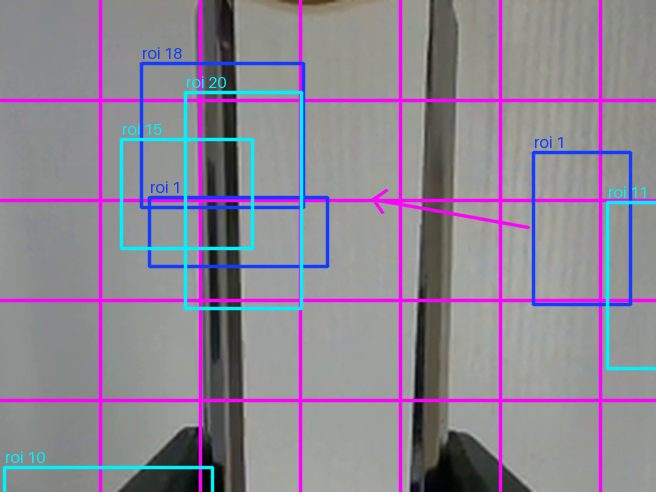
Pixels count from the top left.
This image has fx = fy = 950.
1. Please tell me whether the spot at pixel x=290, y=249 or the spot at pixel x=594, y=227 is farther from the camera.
The spot at pixel x=290, y=249.
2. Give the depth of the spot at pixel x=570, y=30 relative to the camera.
Approximately 9.5 inches.
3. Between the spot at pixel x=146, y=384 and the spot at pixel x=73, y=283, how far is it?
Approximately 1.9 inches.
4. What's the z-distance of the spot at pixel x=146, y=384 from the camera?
Approximately 14.3 inches.
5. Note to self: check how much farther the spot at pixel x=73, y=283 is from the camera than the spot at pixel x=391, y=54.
Approximately 3.9 inches.
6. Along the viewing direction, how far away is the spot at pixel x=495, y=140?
Approximately 10.2 inches.
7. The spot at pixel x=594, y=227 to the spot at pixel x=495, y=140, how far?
Approximately 1.4 inches.
